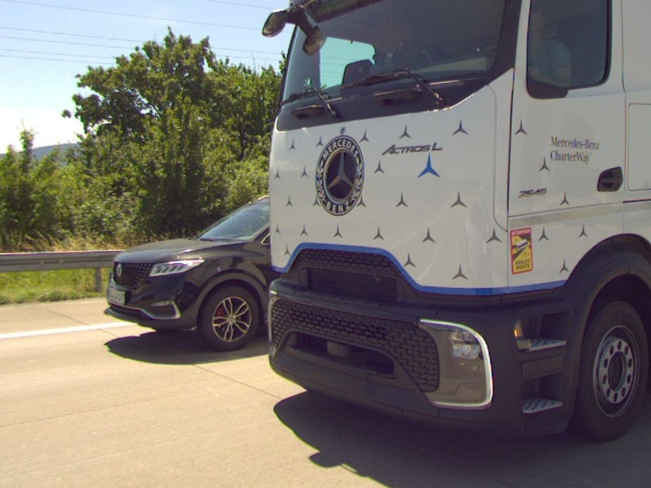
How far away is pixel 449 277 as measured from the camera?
449 cm

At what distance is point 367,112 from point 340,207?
2.43 feet

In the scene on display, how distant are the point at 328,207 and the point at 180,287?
2.83 meters

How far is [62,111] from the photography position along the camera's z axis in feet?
97.0

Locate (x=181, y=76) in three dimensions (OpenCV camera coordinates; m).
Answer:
(-6.03, -6.84, 29.33)

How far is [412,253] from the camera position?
475 centimetres

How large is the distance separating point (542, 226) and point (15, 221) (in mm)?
18576

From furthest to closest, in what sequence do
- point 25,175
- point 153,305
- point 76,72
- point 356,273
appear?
point 76,72 > point 25,175 > point 153,305 > point 356,273

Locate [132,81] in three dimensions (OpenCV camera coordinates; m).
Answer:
(-7.84, -6.41, 28.52)

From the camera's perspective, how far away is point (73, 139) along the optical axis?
26.2m

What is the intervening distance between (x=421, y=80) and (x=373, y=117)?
476 millimetres

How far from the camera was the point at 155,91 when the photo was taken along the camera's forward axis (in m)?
28.4

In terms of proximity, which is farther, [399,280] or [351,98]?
[351,98]

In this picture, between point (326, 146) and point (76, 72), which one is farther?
point (76, 72)

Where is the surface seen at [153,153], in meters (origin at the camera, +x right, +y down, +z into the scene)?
(-5.85, -2.98, 23.93)

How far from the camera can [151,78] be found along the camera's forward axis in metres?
28.1

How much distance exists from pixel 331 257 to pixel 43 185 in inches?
642

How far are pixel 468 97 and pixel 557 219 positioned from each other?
93 centimetres

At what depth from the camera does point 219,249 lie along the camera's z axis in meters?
7.66

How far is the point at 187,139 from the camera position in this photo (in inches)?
900

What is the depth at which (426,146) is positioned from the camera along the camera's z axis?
455 cm

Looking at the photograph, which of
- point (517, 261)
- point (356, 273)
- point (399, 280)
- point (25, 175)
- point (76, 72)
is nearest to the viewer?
point (517, 261)

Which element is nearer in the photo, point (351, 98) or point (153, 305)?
point (351, 98)
